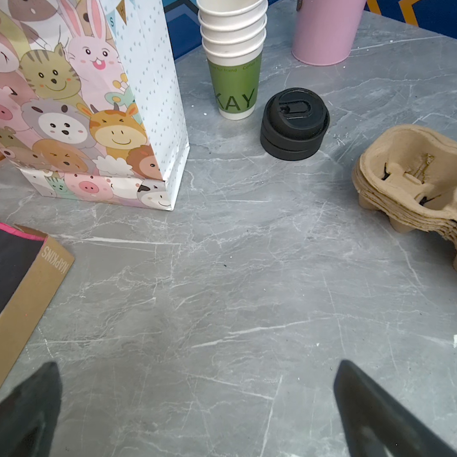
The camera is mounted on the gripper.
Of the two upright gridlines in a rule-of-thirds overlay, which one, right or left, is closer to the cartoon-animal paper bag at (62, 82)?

left

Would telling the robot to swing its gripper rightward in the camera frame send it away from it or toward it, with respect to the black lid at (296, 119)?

toward it

